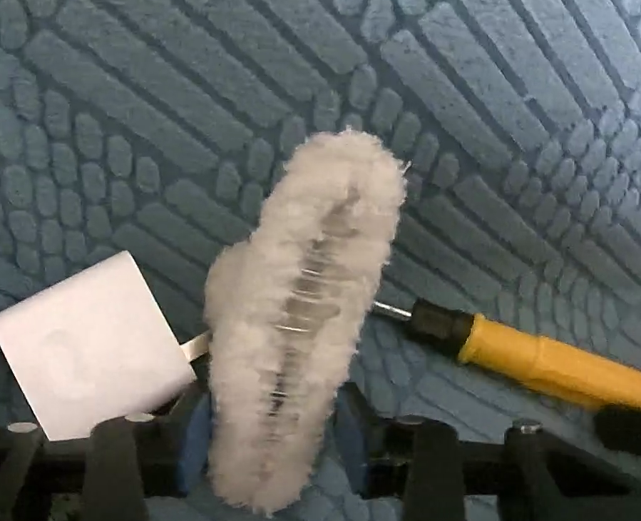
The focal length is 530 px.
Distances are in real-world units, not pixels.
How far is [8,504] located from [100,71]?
3.82 inches

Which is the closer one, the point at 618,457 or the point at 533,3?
the point at 533,3

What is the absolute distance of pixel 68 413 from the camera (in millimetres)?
134

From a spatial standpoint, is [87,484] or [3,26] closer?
[87,484]

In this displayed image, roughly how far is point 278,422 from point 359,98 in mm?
82

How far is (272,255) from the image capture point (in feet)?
0.390

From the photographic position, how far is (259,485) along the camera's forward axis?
0.406ft

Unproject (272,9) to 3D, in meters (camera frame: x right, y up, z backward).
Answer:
(-0.010, 0.057, -0.111)

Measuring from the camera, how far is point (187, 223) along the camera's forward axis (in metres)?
0.146

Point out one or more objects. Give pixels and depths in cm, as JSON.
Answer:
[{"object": "white box", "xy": [91, 347], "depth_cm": 14.2}, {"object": "fluffy white brush", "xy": [301, 315], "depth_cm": 12.0}, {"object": "blue textured chair cover", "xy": [348, 37], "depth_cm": 11.8}]

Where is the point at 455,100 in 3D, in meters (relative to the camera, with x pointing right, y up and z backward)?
(0.036, 0.042, -0.133)

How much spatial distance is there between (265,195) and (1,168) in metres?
0.074

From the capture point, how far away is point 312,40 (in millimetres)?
117

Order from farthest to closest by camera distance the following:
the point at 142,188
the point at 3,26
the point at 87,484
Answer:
the point at 142,188 → the point at 3,26 → the point at 87,484

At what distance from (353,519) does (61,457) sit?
4.16 inches

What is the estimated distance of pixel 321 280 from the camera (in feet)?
0.394

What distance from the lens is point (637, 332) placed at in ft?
0.665

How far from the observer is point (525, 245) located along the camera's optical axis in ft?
0.565
